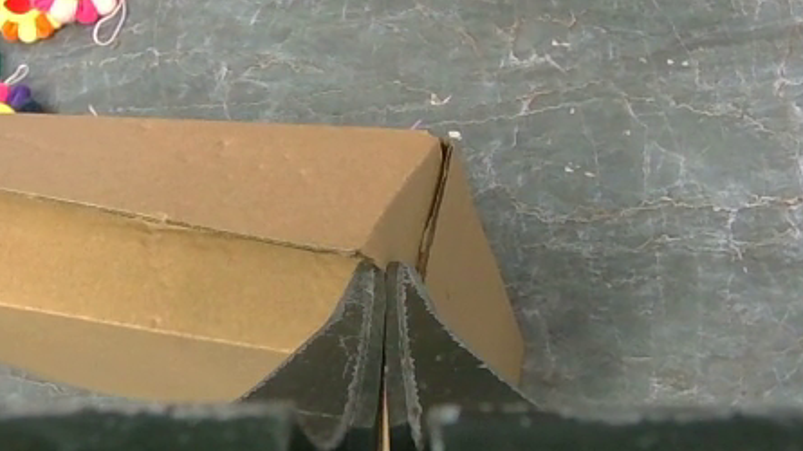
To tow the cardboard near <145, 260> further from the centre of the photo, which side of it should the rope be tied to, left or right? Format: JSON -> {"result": "left"}
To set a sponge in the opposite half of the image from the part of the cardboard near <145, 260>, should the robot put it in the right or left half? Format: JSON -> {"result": "right"}
